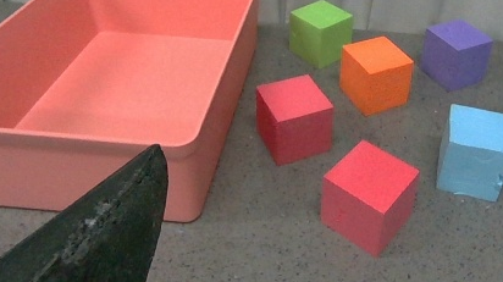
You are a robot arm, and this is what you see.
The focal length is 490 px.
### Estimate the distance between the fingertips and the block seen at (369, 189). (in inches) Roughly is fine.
12 inches

